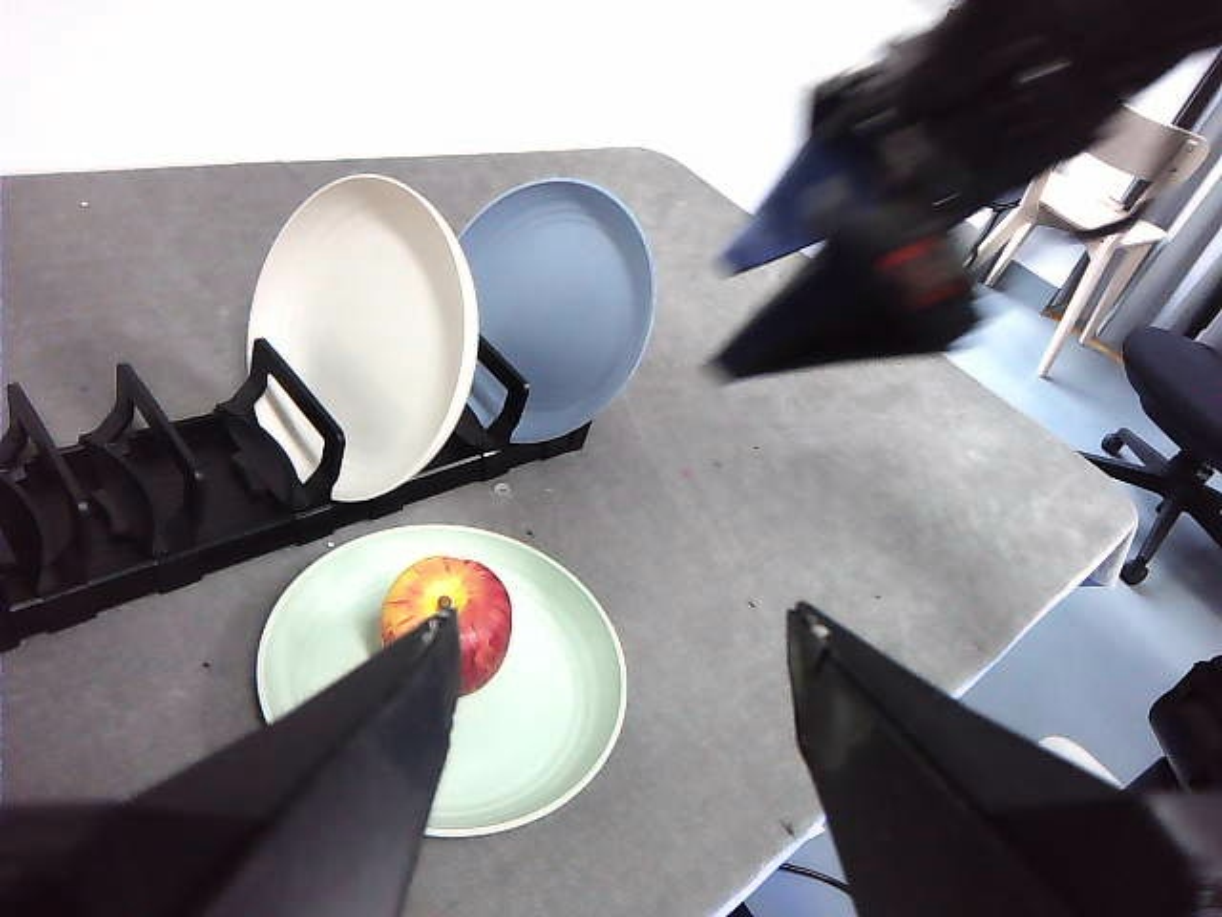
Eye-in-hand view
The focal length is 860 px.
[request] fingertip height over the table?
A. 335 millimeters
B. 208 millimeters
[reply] A
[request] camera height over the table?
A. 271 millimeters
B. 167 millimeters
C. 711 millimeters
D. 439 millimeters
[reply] D
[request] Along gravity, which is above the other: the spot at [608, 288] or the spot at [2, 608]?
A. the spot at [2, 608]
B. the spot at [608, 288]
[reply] B
